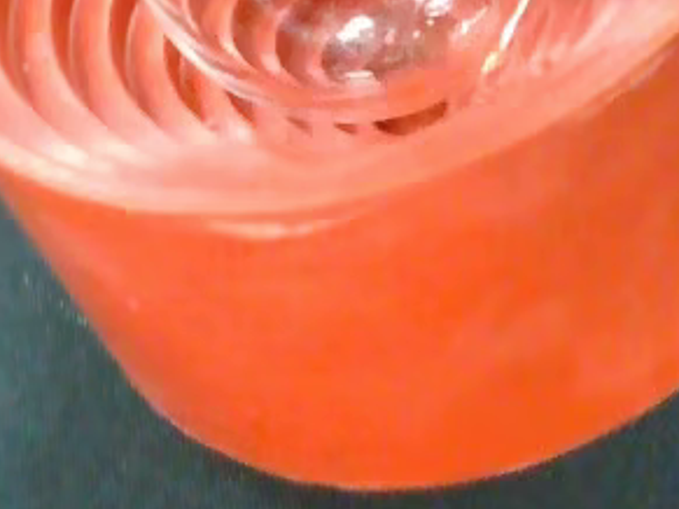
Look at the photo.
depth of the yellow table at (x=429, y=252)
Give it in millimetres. can't see any yellow table
Find a red ribbed stand. Give the pixel, then the depth in millimetres. (x=381, y=241), 122 millimeters
Where along the depth axis is the surface at (x=136, y=344), counting from the camera (millimetres)? 152 millimeters
